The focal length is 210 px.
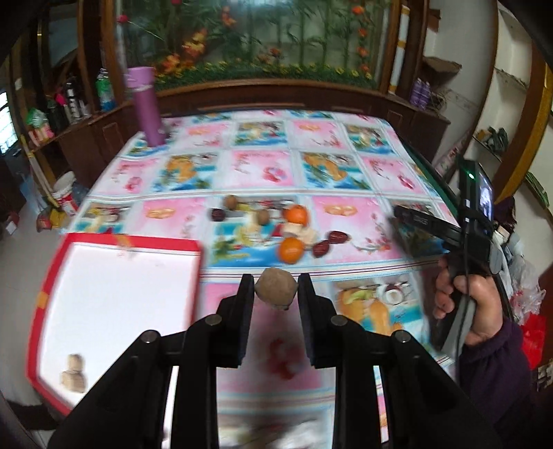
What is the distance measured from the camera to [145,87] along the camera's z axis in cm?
34.0

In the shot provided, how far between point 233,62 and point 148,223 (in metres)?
1.215

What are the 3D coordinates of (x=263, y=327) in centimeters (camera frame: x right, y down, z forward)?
(-1.2, 10.4, 20.6)

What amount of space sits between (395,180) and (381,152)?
0.114 metres

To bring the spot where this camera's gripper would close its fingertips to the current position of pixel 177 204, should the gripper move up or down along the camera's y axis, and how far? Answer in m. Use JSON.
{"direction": "up", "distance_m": 0.072}

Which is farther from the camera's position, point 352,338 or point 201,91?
point 201,91

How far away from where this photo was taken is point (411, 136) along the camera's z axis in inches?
46.40

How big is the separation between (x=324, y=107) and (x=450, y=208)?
109.0 centimetres

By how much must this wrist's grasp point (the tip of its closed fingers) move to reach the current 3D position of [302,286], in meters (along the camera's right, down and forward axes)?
(0.015, -0.004, -0.024)

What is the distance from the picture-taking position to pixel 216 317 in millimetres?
78

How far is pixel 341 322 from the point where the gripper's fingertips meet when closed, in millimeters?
62

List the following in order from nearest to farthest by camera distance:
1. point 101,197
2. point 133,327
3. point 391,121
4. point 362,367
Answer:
point 362,367 → point 133,327 → point 101,197 → point 391,121

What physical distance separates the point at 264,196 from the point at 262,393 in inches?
10.83

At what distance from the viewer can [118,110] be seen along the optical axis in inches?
37.12

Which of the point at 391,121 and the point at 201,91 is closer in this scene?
the point at 201,91

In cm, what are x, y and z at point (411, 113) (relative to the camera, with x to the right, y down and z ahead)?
(93.1, -77.9, 106.9)

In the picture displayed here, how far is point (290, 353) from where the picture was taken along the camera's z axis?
188mm

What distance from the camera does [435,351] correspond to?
172 millimetres

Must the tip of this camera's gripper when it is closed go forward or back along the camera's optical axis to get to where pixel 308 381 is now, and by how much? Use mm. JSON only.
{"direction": "forward", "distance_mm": 37}

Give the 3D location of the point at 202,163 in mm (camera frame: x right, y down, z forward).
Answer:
(-145, -130, 397)

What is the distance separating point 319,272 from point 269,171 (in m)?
0.213

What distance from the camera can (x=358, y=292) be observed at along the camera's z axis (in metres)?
0.235

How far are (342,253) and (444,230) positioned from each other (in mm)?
139

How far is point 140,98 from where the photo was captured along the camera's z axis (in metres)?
0.355

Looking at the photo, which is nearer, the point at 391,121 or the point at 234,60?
the point at 234,60

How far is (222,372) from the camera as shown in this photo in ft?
0.561

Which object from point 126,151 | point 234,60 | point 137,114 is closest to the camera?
point 137,114
